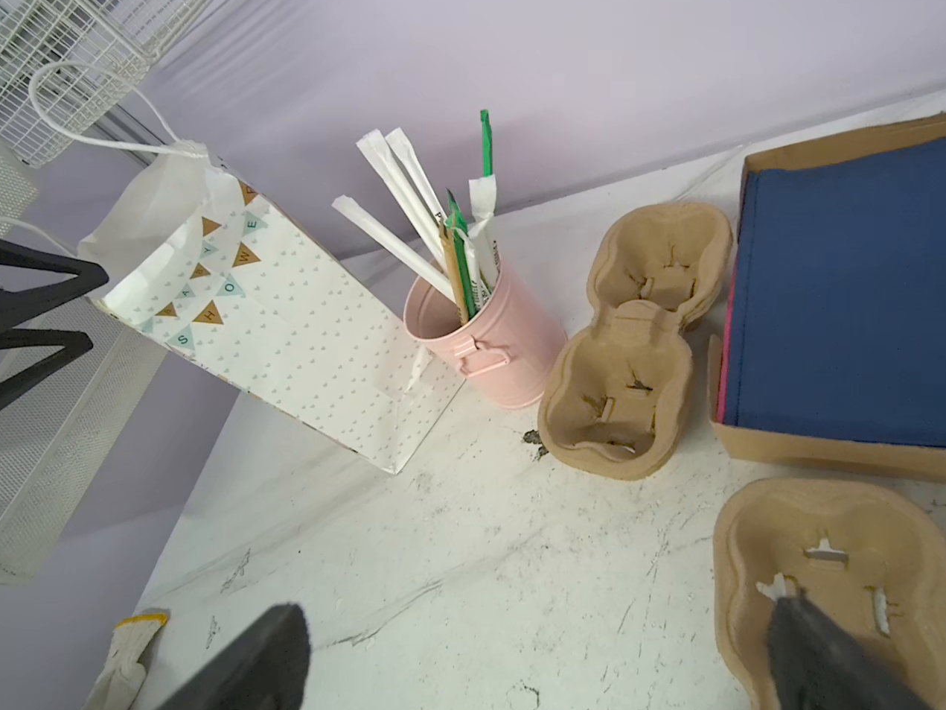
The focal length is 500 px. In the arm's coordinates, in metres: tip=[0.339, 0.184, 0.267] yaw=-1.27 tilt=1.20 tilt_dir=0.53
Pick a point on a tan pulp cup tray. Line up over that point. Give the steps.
Tan pulp cup tray: pixel (617, 389)
Spot straight below the gripper: (753, 707)
Gap right in the picture: about -0.053 m
Gap up in the picture: about 0.194 m
Picture right, in the arm's axes = (cos(yaw), sin(yaw)) = (cos(-1.27), sin(-1.27)) = (0.296, -0.955)
Picture up, in the arm's axes = (-sin(yaw), cos(yaw)) = (0.955, 0.296)
Move = gap right * picture right + gap up * picture up = -0.053 * (0.296, -0.955) + 0.194 * (0.955, 0.296) = (0.170, 0.108) m
Goal = tip + move = (0.339, 0.184) + (0.170, 0.108) = (0.509, 0.292) m
Length of the move = sqrt(0.170^2 + 0.108^2) = 0.201 m
Lined up already (within 0.02 m)? 0.201 >= 0.02, so no
